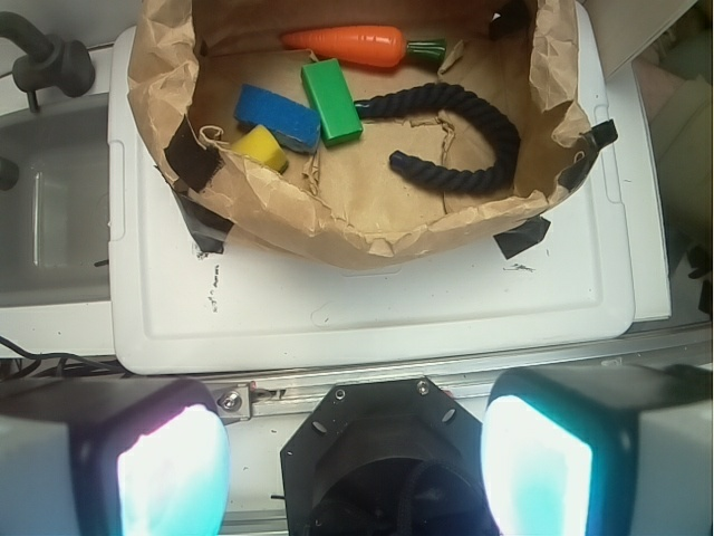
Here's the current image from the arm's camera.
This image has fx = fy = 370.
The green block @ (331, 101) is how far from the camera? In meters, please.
About 0.280 meters.
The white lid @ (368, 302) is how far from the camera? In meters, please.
About 0.286 meters.
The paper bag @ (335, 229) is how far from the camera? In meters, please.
About 0.178 meters.
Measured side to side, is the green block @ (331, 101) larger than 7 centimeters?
No.
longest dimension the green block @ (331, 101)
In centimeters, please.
About 6.7 centimeters.
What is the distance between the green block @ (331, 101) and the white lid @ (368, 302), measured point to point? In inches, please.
About 6.2 inches.
